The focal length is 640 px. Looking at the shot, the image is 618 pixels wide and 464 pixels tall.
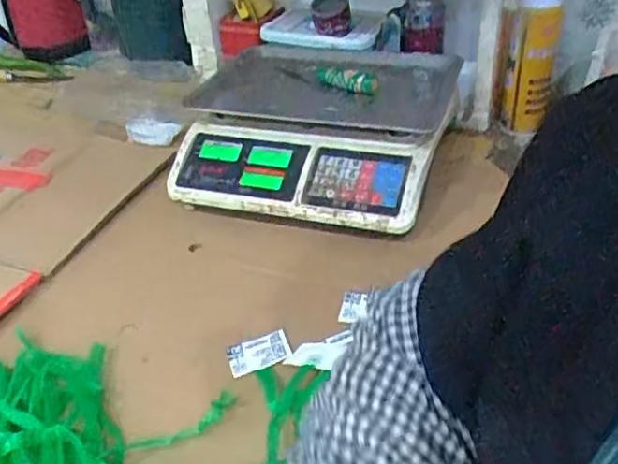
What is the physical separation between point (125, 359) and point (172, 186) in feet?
0.85

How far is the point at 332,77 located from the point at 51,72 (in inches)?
23.48

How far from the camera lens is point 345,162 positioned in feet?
2.63

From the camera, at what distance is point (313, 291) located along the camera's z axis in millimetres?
781

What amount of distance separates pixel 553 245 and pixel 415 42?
721 millimetres

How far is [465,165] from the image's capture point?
92.4 cm

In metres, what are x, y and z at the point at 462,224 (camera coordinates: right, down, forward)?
(0.195, -0.010, 0.816)

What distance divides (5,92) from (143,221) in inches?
21.61

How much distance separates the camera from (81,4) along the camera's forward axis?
3.381 feet

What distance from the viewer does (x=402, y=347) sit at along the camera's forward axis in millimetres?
363

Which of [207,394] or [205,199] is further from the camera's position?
[205,199]

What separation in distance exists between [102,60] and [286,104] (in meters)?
0.45

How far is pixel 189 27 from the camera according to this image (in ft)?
3.57

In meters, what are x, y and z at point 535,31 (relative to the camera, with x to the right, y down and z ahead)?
(0.327, -0.290, 0.927)

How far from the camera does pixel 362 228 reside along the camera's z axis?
30.06 inches

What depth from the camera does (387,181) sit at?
773mm

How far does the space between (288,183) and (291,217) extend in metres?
0.04

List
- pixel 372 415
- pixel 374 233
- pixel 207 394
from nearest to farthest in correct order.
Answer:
pixel 372 415
pixel 207 394
pixel 374 233

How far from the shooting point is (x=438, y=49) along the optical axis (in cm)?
101.1

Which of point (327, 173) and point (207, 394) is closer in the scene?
point (207, 394)

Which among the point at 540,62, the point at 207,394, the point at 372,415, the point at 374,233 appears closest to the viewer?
the point at 372,415

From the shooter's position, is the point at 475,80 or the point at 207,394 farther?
the point at 475,80

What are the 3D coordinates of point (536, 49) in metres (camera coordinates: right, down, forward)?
(0.330, -0.266, 0.932)
